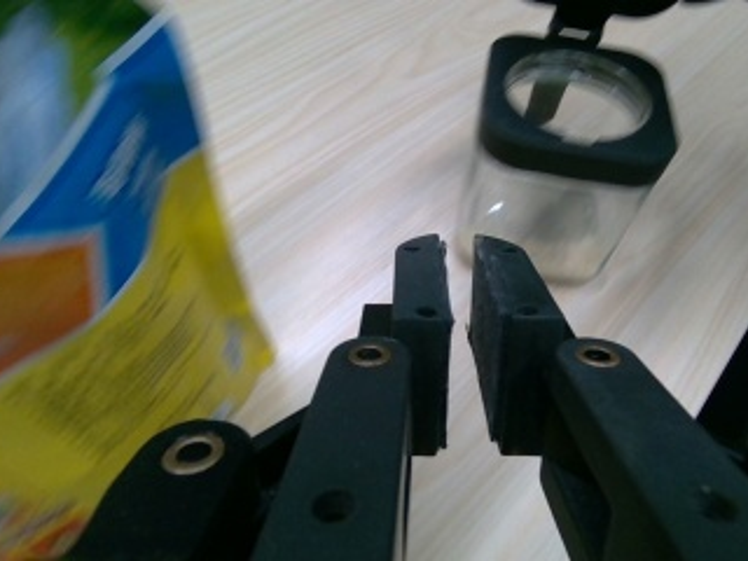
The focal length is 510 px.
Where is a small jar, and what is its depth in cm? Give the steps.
Pixel: (576, 146)
Edge pixels: (478, 144), (655, 177)
Span in the image = √((655 − 478)² + (177 − 144)²) = 180 px
True span ≈ 6.5 cm
Depth = focal length × true span / span in the image = 510 × 6.5 / 180 = 18.4 cm
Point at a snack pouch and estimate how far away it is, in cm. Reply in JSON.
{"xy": [97, 344], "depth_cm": 10.9}
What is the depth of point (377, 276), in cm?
24.1
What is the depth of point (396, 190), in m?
0.274
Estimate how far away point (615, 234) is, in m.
0.225
